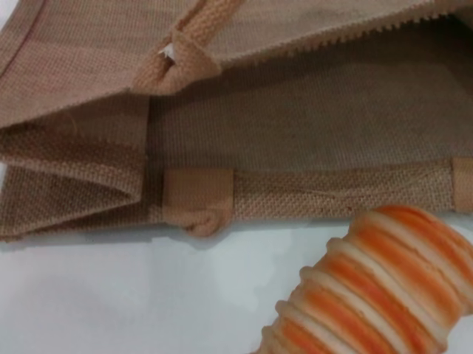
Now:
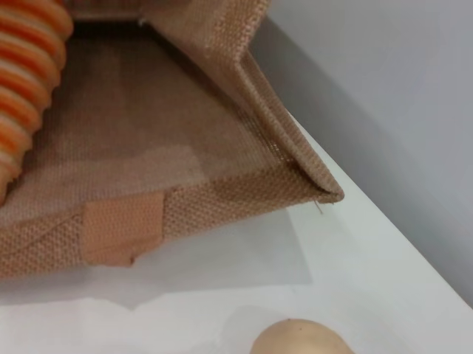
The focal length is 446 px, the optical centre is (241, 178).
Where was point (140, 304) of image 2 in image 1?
out of view
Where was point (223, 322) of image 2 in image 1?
out of view
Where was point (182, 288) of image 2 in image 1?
out of view
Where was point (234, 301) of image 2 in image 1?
out of view
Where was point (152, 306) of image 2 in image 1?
out of view
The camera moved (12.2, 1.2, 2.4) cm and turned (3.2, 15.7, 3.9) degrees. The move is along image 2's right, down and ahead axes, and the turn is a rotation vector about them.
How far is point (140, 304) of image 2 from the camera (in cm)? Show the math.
Match in image 1: out of view, so can't triangulate
Depth ≈ 19.1 cm
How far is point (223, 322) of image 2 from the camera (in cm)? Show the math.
Match in image 1: out of view, so can't triangulate
Depth ≈ 19.6 cm
